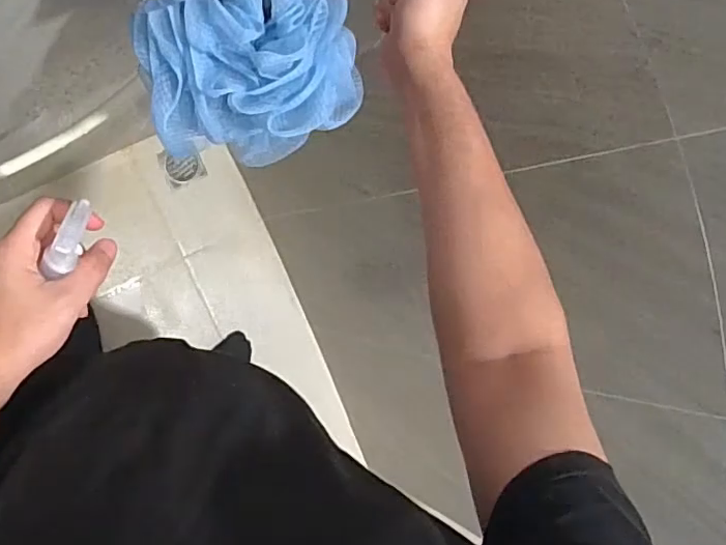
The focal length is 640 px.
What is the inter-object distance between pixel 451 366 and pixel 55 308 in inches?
10.62

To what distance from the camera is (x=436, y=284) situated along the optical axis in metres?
0.459

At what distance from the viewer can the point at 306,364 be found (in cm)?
154.3

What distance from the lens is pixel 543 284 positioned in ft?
1.407

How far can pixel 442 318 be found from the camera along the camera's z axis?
45.1 centimetres

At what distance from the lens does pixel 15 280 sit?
363 mm

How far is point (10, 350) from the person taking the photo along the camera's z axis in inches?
13.98

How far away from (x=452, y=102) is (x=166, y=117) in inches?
8.68

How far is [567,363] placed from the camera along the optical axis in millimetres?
403

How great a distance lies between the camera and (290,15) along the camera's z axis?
1.153 feet

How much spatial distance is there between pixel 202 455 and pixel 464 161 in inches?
10.66

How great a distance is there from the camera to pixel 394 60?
50.5cm

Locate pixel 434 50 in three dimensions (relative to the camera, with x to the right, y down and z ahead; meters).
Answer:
(0.065, -0.169, 0.481)

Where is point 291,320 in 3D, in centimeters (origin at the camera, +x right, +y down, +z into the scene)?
(-17.0, 11.4, 151.2)

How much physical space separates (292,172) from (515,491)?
1.154 m

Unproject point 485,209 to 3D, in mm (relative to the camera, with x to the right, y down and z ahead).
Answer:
(88, -42, 444)
